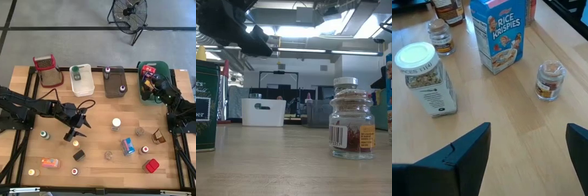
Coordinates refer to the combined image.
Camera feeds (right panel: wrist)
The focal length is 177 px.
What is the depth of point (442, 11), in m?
0.386
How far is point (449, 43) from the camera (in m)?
0.344
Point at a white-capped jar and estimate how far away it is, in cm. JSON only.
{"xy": [425, 79], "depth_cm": 20.6}
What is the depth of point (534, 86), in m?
0.310
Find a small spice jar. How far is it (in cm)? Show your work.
Pixel: (548, 82)
Opposite edges: (543, 99), (555, 60)
Size in the image = √((555 - 543)² + (99 - 60)²) = 41 px
Real size ≈ 6.5 cm
Distance = focal length · real size / size in the image = 177 · 6.5 / 41 = 28.1 cm
